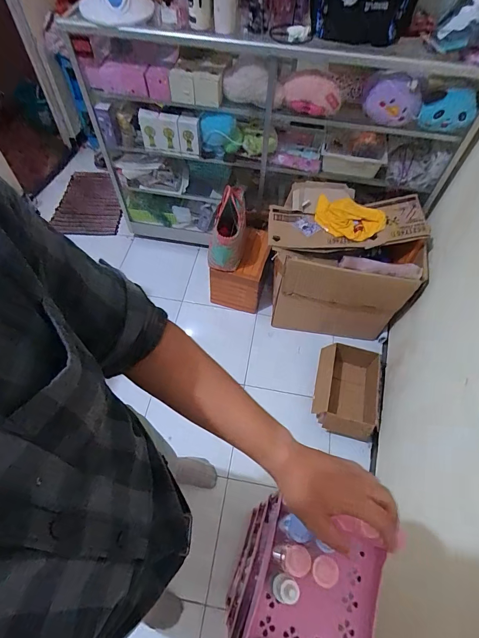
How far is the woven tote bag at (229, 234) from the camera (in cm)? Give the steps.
Edges: (235, 186), (221, 270)
Actual size ≈ 37.8 cm
Apparent size = √((235 - 221)² + (270 - 186)²) = 85 px
Focal length ≈ 340 px
Depth = focal length · actual size / apparent size = 340 · 37.8 / 85 = 151.2 cm
